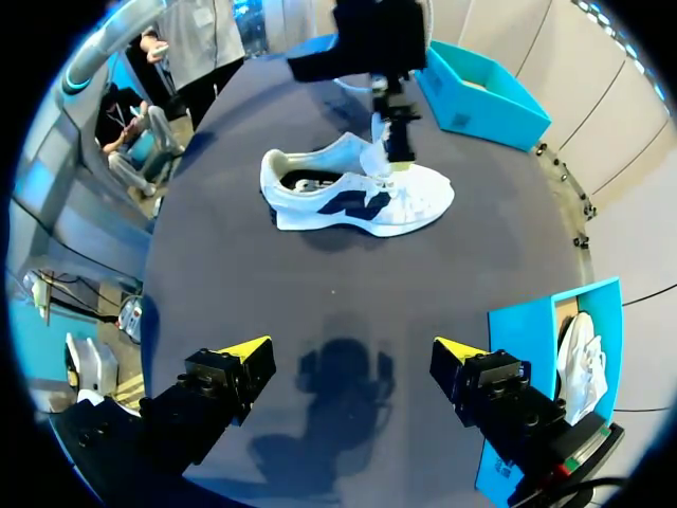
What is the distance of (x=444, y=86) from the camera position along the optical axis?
1.173ft

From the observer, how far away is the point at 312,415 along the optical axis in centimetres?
25.9

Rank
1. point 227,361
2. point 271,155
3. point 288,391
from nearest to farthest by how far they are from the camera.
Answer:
point 227,361 < point 271,155 < point 288,391

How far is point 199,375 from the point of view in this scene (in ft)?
0.20

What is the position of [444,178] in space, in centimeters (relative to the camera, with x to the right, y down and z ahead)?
(14.6, -13.1, 31.7)

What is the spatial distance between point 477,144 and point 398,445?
0.63 meters

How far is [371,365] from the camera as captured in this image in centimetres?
28.5

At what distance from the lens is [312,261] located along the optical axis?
0.33m

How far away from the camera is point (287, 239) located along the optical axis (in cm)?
33.6

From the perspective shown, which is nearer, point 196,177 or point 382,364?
point 382,364

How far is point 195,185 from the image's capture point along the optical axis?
36.8 cm

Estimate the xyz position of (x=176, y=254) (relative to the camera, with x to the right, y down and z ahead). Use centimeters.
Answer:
(-33.3, -1.1, 32.2)

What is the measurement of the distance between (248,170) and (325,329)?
329mm

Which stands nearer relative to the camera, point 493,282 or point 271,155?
point 271,155

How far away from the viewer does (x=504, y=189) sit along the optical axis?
0.39 meters

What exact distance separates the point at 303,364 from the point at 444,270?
0.25 metres

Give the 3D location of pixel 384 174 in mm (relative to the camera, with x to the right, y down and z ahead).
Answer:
(39, -106, 258)

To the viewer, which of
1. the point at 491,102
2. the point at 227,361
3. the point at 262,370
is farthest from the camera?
the point at 491,102

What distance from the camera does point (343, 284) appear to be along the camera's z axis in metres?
0.32

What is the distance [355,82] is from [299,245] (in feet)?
1.69

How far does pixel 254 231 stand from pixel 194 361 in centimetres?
30.6

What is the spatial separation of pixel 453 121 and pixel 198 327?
64.9 centimetres
